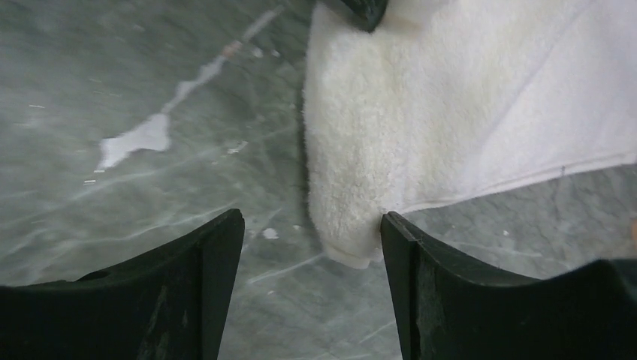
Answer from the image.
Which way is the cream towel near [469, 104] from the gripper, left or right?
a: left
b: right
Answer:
b
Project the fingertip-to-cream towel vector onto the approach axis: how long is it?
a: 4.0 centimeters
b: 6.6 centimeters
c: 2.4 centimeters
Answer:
b
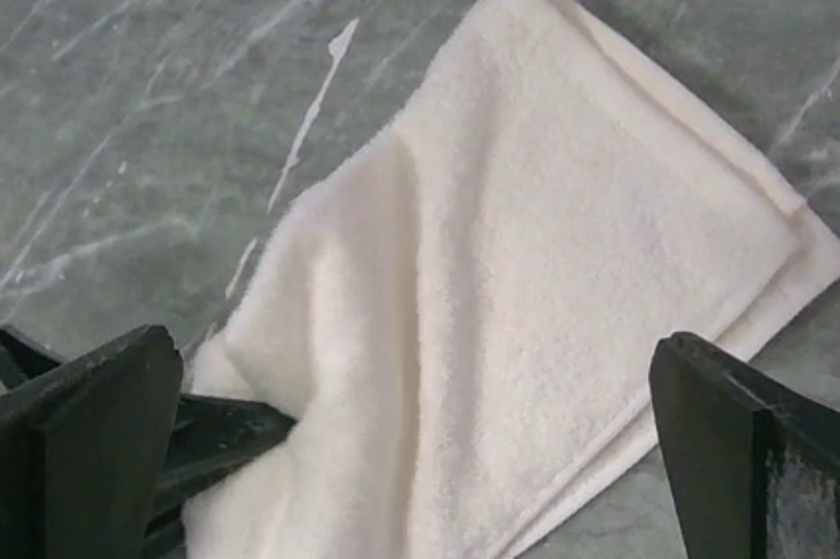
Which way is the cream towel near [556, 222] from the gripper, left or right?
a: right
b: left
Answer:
a
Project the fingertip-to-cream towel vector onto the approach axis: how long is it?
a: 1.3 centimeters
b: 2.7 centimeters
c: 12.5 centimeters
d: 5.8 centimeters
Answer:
c
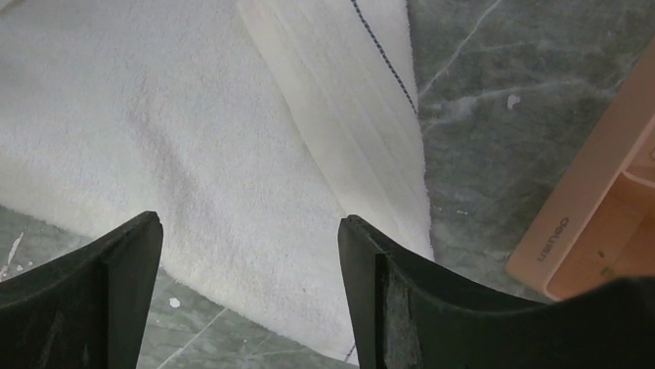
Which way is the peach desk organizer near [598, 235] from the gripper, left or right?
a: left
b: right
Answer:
b
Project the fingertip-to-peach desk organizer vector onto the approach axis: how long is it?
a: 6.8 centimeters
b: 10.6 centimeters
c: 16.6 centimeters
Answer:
a
